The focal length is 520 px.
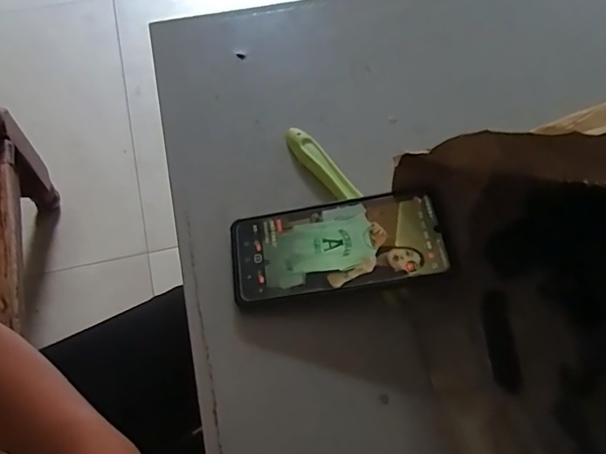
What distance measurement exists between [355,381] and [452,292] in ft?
0.34

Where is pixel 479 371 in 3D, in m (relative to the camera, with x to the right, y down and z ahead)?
(0.130, 0.108, 0.412)

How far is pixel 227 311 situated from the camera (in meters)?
0.42

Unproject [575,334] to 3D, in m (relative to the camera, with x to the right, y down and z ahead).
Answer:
(0.200, 0.080, 0.420)

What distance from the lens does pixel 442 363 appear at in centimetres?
41.1

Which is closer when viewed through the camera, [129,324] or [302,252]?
[302,252]

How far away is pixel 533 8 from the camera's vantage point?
571 mm

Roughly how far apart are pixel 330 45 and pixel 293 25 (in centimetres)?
5.0

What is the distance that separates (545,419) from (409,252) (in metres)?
0.15

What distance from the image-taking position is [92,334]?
0.56 m

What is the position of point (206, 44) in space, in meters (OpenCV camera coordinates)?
(-0.104, -0.194, 0.544)

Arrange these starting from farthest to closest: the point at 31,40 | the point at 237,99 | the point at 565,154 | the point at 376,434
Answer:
the point at 31,40
the point at 237,99
the point at 376,434
the point at 565,154

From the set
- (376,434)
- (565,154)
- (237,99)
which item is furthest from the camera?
(237,99)

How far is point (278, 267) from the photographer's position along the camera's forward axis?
420 mm

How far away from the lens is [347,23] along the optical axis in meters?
0.57

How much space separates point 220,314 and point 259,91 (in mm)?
249

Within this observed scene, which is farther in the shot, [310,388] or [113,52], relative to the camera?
[113,52]

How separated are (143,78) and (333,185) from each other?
35.02 inches

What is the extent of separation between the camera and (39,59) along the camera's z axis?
4.565ft

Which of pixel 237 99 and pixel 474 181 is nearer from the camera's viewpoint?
pixel 474 181

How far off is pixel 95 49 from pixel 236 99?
1.11 meters

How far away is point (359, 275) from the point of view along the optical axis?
16.08 inches

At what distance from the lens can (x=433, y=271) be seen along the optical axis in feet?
1.33
